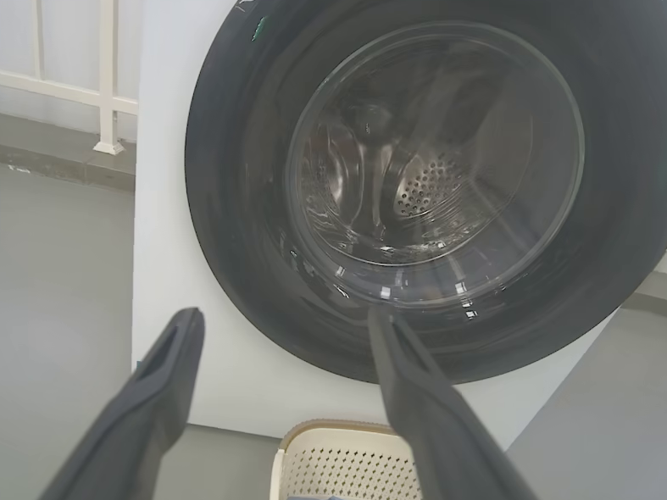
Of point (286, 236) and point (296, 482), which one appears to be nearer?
point (286, 236)

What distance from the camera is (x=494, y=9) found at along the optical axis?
0.343 metres

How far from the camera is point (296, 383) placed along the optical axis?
0.562m

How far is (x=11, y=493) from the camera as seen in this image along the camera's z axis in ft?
1.532

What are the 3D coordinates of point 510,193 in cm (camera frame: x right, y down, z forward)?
(19.2, -6.1, 47.4)

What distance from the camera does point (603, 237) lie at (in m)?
0.436

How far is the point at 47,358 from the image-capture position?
0.639 meters

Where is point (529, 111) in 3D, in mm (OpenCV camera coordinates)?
(187, -133, 415)

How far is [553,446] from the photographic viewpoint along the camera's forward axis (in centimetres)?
80.5

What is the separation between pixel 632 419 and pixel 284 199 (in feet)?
3.090

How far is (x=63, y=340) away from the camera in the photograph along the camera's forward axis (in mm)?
676

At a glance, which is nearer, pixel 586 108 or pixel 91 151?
pixel 586 108

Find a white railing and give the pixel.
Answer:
(106, 48)

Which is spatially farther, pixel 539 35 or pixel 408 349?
pixel 539 35

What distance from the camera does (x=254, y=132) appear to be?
0.381 metres

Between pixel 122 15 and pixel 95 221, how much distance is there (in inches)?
19.24

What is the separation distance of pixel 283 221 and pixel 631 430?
0.904 meters

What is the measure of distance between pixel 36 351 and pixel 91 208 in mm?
506
